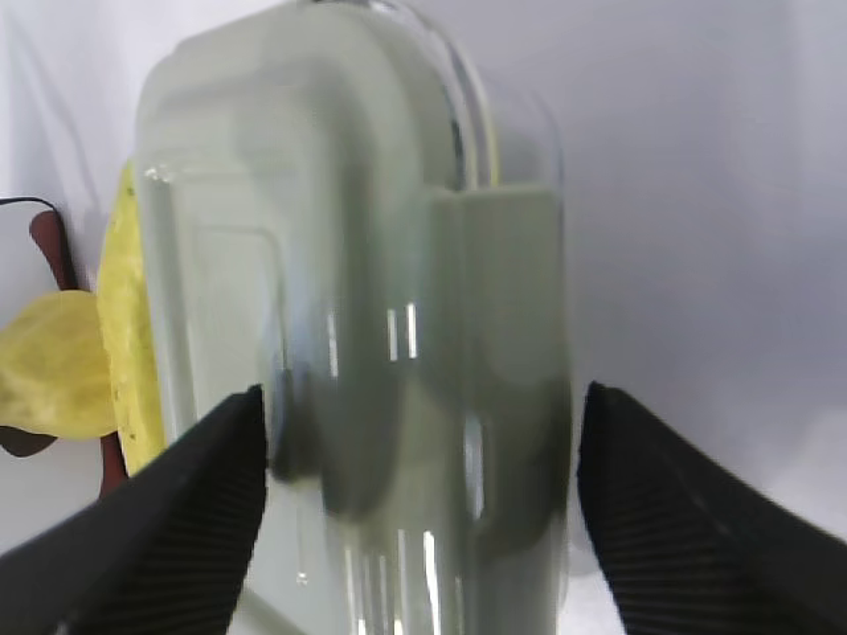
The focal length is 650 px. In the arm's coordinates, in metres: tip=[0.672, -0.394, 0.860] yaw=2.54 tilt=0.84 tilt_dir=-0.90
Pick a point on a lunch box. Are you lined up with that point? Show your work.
Lunch box: pixel (359, 319)
Where the gripper would land if it went straight down: (420, 430)
Offset right in the image ≈ 0.003 m
Offset up in the image ≈ 0.024 m
Image right, in the arm's axes = (cos(yaw), sin(yaw)) = (cos(2.54), sin(2.54)) = (-0.824, 0.566)
Image up, in the arm's axes = (-sin(yaw), cos(yaw)) = (-0.566, -0.824)
Move = offset right * image right + offset up * image up = 0.003 * (-0.824, 0.566) + 0.024 * (-0.566, -0.824) = (-0.016, -0.018) m
New position = tip + move = (0.672, -0.394) + (-0.016, -0.018) = (0.656, -0.412) m
Distance to move = sqrt((-0.016)^2 + (-0.018)^2) = 0.024 m
Lined up (within 0.02 m)? 0.024 >= 0.02, so no
